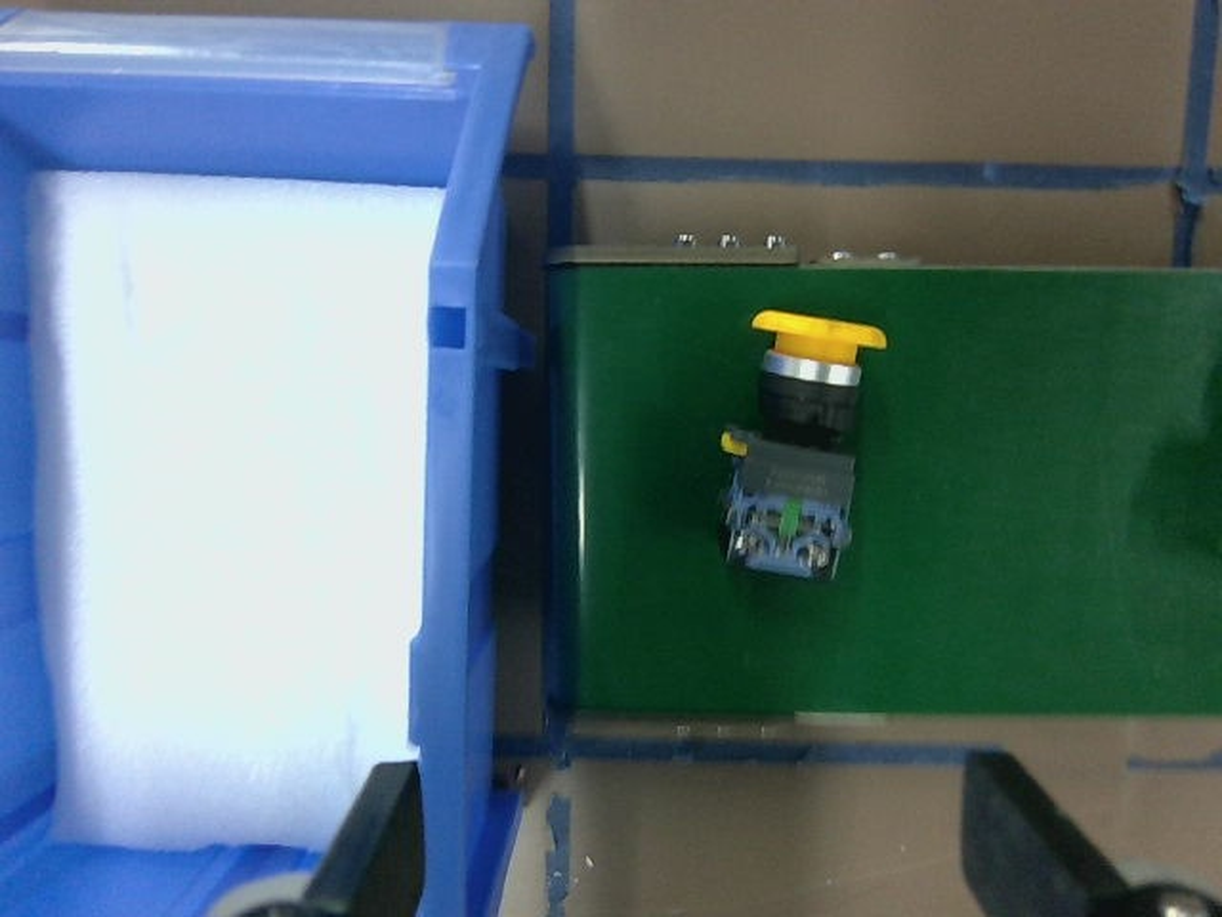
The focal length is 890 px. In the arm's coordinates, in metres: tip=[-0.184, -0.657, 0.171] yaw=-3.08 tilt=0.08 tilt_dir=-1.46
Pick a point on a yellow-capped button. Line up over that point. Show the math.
Yellow-capped button: pixel (800, 461)
Where the gripper would land: (659, 625)
Gap right in the picture ~ 0.044 m
Gap up in the picture ~ 0.052 m
Picture right, in the arm's axes = (cos(yaw), sin(yaw)) = (cos(-3.08), sin(-3.08)) = (-0.998, -0.062)
Picture up, in the arm's axes = (-sin(yaw), cos(yaw)) = (0.062, -0.998)
Move = gap right * picture right + gap up * picture up = 0.044 * (-0.998, -0.062) + 0.052 * (0.062, -0.998) = (-0.041, -0.055) m
Target = tip + move = (-0.184, -0.657) + (-0.041, -0.055) = (-0.225, -0.712) m
Distance to move = sqrt((-0.041)**2 + (-0.055)**2) = 0.069 m
Lined up already (within 0.02 m)? 0.069 >= 0.02, so no
